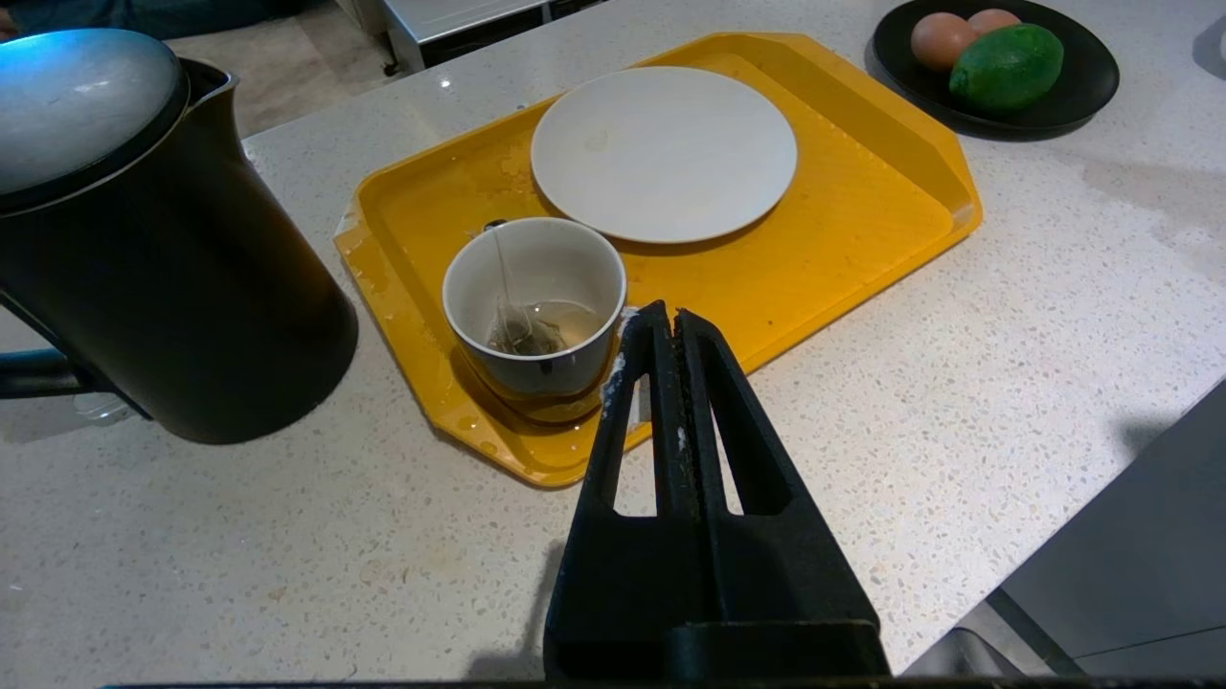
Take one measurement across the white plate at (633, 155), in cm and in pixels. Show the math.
Real size ≈ 20.2 cm
Edges: (531, 155), (796, 155)
Size in the image = 796 − 531 = 265 px
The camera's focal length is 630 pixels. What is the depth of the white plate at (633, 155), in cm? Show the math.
Depth = focal length × real size / size in the image = 630 × 20.2 / 265 = 48.0 cm
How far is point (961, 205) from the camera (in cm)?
45.4
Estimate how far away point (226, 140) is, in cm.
28.6
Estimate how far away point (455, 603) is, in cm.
31.6
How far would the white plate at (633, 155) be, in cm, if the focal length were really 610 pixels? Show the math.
Depth = focal length × real size / size in the image = 610 × 20.2 / 265 = 46.5 cm
